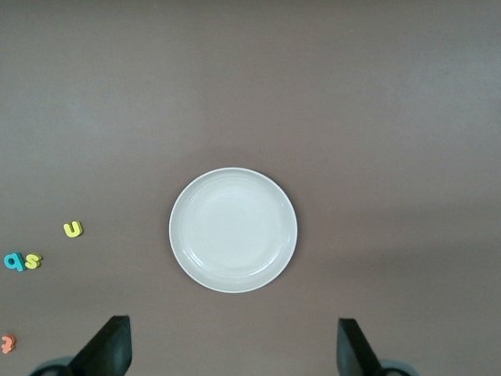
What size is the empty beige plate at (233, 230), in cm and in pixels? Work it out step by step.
Real size ≈ 20.0 cm
Opposite edges: (169, 230), (297, 230)
Size in pixels = 297 - 169 = 128 px
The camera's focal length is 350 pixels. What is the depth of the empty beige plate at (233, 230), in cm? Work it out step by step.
Distance from the camera = focal length * real size / size in pixels = 350 * 20.0 / 128 = 54.7 cm
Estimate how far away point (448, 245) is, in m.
0.571
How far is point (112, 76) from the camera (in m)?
0.539
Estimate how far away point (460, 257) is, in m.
0.573
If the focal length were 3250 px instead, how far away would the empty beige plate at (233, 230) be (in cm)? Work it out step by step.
Distance from the camera = focal length * real size / size in pixels = 3250 * 20.0 / 128 = 507.8 cm
